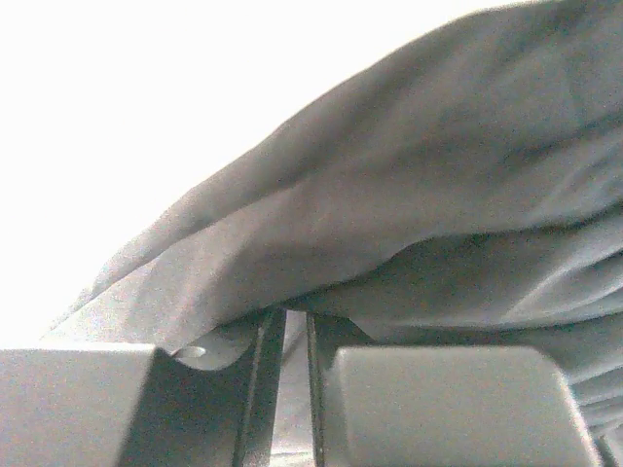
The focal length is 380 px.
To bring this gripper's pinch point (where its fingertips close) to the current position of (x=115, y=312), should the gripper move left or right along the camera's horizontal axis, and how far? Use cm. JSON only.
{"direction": "left", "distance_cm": 6.1}

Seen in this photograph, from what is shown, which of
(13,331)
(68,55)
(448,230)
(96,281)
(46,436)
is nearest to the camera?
(46,436)

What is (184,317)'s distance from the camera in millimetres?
114

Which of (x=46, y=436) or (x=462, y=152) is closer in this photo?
(x=46, y=436)

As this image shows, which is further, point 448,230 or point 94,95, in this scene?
point 448,230

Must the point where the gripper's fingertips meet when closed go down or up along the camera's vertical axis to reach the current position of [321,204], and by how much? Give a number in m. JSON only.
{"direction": "up", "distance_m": 0.026}

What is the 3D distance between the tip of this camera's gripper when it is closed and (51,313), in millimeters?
98

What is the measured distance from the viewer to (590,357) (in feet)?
0.475

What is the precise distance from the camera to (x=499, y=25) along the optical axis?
0.081 meters

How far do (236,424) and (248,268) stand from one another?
0.050 meters

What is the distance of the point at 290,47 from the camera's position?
0.272ft

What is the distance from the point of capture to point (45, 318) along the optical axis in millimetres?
152

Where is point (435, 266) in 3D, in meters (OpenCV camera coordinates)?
(0.039, 0.008, 0.120)

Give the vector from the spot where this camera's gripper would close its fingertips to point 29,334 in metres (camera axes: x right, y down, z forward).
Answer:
(-0.114, 0.024, 0.012)

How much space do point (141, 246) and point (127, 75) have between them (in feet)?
0.170

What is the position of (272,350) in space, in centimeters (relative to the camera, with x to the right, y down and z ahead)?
(-1.1, 3.1, 10.5)

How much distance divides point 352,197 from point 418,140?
0.022 m

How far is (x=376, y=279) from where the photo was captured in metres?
0.118

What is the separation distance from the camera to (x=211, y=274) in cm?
10.8

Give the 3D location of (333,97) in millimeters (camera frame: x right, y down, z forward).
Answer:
(5, -32, 87)

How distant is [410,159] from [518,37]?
3.5 cm

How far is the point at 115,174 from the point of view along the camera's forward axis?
10.6 centimetres

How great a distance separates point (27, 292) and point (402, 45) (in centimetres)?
15.4

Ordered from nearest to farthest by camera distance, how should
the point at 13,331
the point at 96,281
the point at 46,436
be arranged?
1. the point at 46,436
2. the point at 96,281
3. the point at 13,331

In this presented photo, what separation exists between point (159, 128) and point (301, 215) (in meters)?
0.042

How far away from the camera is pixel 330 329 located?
0.298ft

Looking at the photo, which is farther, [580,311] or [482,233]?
[580,311]
